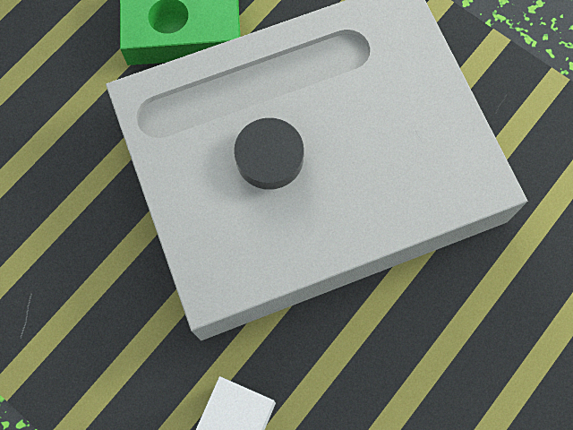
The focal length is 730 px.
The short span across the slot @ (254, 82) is 2.2 centimetres.
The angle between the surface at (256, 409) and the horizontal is 0°.
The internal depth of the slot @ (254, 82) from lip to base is 0.4 centimetres.
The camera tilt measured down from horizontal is 73°.
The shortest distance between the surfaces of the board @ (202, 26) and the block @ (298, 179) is 0.8 centimetres.
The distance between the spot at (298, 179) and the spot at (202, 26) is 10.5 centimetres.
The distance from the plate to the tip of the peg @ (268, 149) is 1.0 centimetres.
